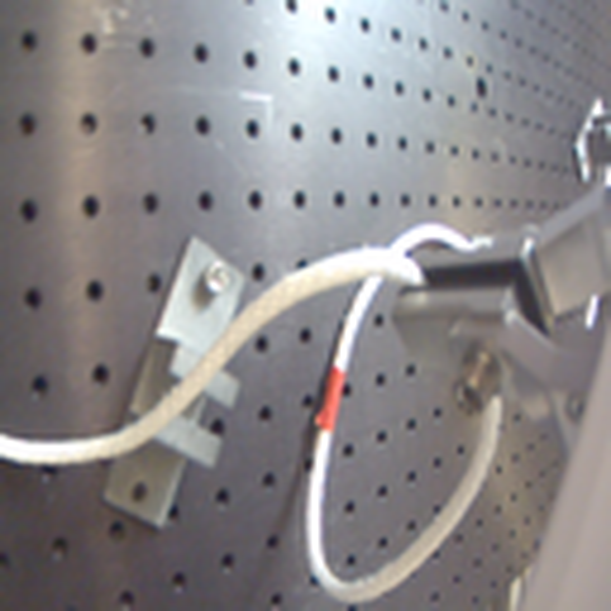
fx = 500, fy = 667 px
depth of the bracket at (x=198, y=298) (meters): 0.206
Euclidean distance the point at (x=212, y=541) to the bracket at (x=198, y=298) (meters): 0.084
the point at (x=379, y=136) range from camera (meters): 0.271
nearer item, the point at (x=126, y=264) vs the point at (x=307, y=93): point at (x=126, y=264)
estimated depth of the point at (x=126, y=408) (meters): 0.192
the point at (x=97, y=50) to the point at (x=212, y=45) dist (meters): 0.052
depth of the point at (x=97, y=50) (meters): 0.179
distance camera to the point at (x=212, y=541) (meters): 0.217
